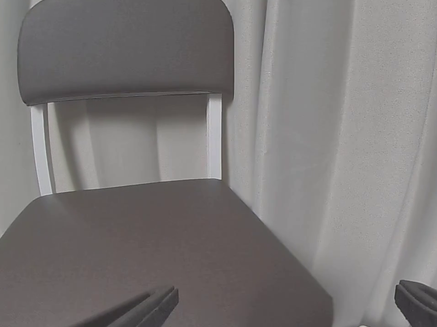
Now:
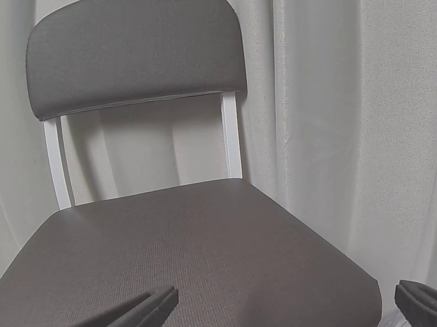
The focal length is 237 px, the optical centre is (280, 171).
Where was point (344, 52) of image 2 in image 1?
[331, 70]
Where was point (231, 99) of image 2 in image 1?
[217, 101]
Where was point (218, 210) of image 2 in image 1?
[194, 212]
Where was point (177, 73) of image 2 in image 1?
[166, 72]
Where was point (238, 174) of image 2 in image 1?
[217, 176]
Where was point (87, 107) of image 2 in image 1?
[75, 96]
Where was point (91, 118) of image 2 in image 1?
[78, 107]
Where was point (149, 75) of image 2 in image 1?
[139, 70]
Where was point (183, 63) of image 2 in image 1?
[174, 62]
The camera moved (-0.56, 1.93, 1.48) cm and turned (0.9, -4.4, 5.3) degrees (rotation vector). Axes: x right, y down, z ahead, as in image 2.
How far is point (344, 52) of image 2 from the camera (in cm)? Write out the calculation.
Match in image 1: (331, 70)
Lens distortion: too large to triangulate
Depth by eye ≈ 32.4 cm
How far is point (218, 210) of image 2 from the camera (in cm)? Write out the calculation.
Match in image 1: (194, 212)
Lens distortion: small
Corrected for the turn = (194, 212) rotated by (-0.9, 4.4, -5.3) degrees = (218, 222)
Disparity in y = 222 - 210 = 12 px
Pixels from centre = 222 - 171 = 51 px
Depth = (focal length * move down - pixels from centre * move ahead) / disparity = (237 * 1.93 - 51 * 1.48) / 12 = (457.41 - 75.48) / 12 = 381.93 / 12 = 31.8 cm
